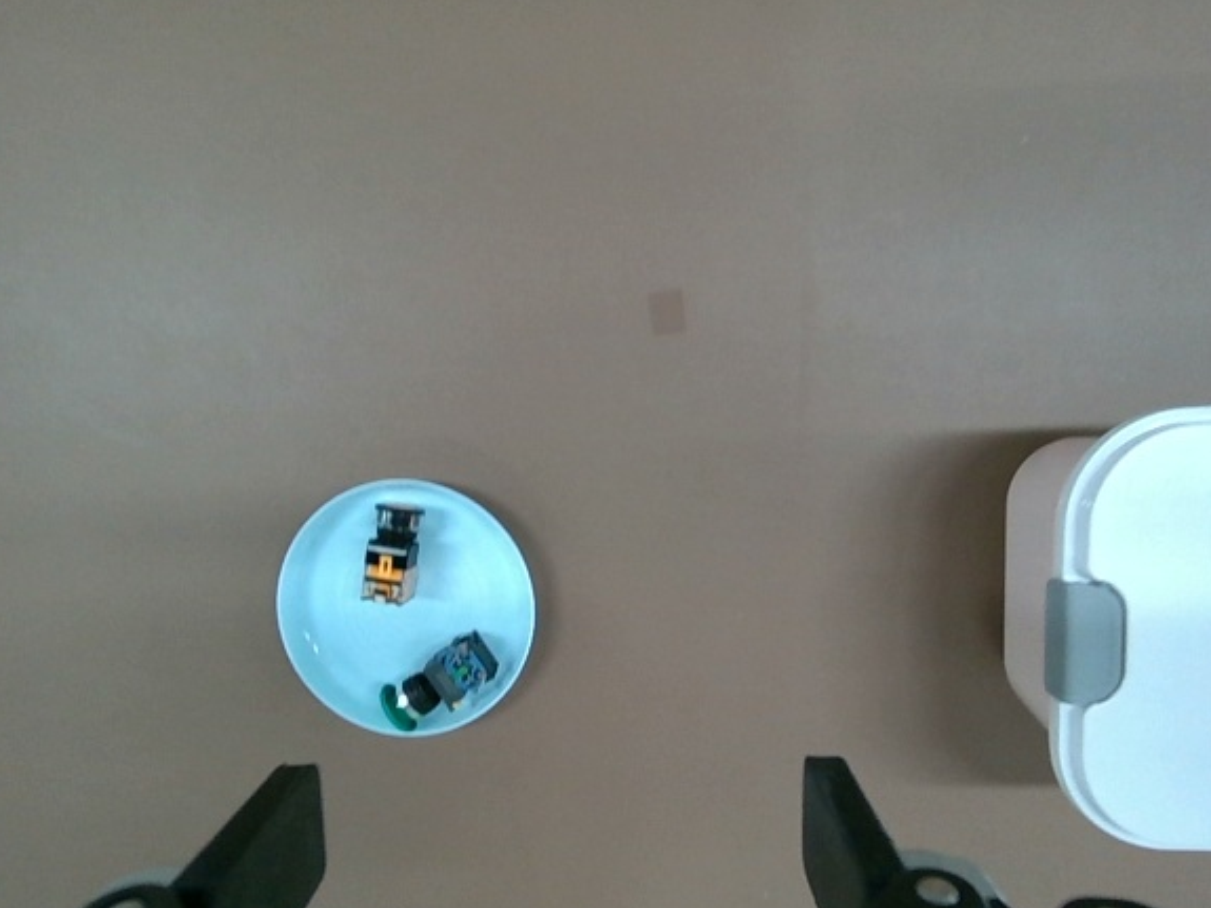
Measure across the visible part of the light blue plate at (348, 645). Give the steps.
Physical size ≈ 18.1 cm
Opposite edges: (279, 608), (533, 608)
Size in pixels = 533 - 279 = 254 px
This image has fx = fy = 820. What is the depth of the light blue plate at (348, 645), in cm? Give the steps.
Depth = focal length · physical size / size in pixels = 820 · 18.1 / 254 = 58.4 cm
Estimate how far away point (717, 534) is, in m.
0.58
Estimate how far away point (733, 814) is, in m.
0.60
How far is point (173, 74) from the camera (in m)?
0.57
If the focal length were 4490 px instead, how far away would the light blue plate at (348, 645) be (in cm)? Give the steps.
Depth = focal length · physical size / size in pixels = 4490 · 18.1 / 254 = 320.0 cm
